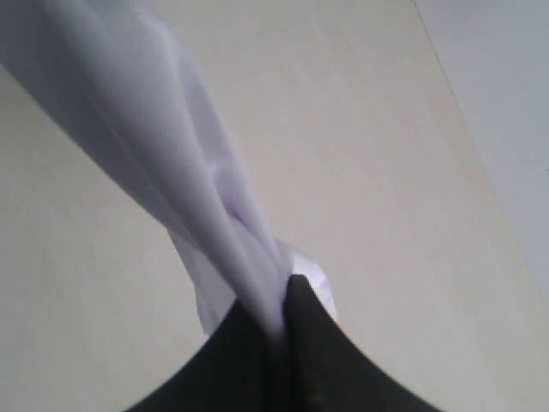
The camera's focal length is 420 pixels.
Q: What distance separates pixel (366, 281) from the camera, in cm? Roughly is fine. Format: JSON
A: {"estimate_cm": 49}
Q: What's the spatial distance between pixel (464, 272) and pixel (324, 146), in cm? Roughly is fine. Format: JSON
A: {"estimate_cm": 26}
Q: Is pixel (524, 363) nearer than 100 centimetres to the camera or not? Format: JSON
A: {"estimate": true}
